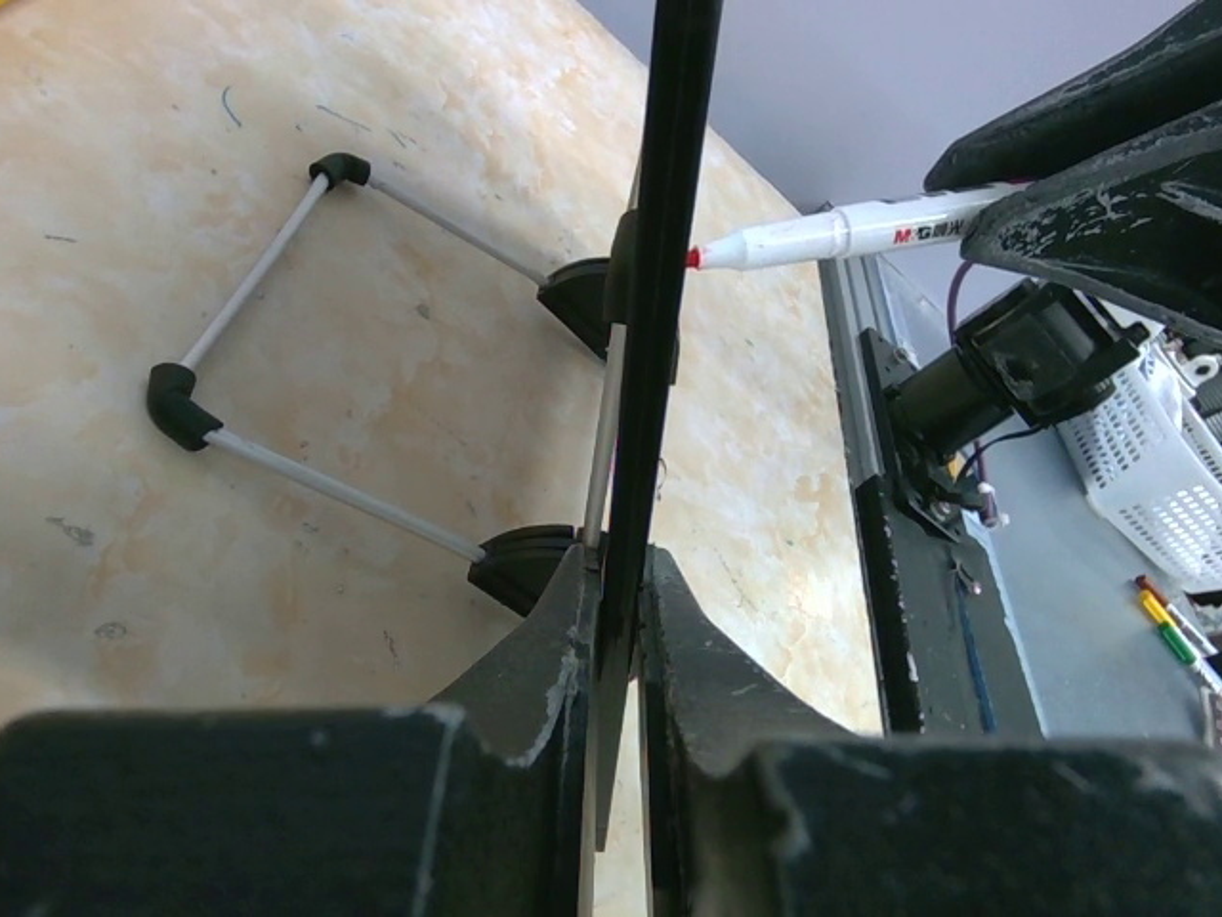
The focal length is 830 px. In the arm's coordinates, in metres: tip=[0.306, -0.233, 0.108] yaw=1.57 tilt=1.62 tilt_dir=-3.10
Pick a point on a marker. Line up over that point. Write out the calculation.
Marker: at (865, 228)
Going straight down, the gripper lands at: (381, 755)
Gap right in the picture ≈ 0.015 m
Gap up in the picture ≈ 0.051 m
Picture right, in the arm's axes = (cos(yaw), sin(yaw)) = (cos(1.57), sin(1.57)) = (0.001, 1.000)
Picture up, in the arm's axes = (-sin(yaw), cos(yaw)) = (-1.000, 0.001)
Move = gap right · picture right + gap up · picture up = 0.015 · (0.001, 1.000) + 0.051 · (-1.000, 0.001) = (-0.051, 0.015) m
Target = tip + move = (0.306, -0.233) + (-0.051, 0.015) = (0.255, -0.218) m
Length of the move = √((-0.051)² + 0.015²) = 0.053 m
Lined up before the move (within 0.02 m)? 0.053 ≥ 0.02, so no
